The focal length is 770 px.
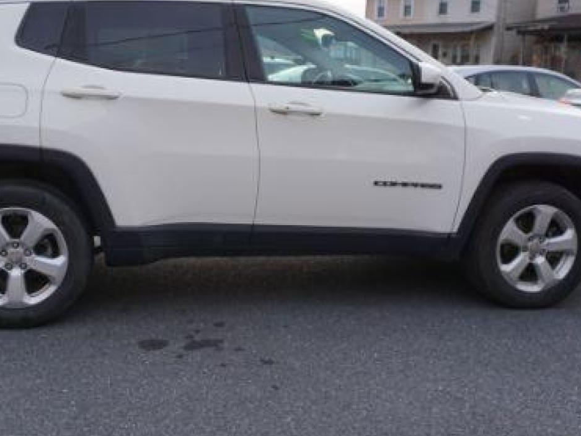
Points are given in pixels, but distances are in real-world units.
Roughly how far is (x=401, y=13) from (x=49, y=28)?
149ft

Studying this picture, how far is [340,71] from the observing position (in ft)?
14.7

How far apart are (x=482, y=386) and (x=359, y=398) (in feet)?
2.03

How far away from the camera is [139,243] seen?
168 inches

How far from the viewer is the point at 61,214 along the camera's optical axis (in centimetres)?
413

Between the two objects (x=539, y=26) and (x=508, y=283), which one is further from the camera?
(x=539, y=26)

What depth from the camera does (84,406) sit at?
3.36m

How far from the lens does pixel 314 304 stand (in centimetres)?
484

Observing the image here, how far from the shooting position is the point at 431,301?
499 cm

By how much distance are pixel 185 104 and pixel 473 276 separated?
2071mm

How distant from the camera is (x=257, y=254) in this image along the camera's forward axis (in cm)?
452

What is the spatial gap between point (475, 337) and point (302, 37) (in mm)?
1956

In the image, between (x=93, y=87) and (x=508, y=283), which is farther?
(x=508, y=283)

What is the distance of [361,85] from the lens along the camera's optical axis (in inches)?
176

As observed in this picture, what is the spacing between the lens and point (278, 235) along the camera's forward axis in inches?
175

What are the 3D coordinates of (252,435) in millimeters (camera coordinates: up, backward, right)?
(-886, -3186, -160)

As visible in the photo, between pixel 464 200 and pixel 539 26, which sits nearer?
pixel 464 200

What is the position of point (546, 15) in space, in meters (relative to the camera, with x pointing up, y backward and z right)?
(10.53, -40.57, 13.27)

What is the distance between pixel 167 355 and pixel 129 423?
76 cm

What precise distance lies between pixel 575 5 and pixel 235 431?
1600 inches

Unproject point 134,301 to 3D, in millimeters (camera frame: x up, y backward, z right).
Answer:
(-522, -4778, -977)

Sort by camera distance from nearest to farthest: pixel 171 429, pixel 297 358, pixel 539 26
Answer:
pixel 171 429, pixel 297 358, pixel 539 26

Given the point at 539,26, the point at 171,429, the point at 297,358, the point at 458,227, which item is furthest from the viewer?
the point at 539,26
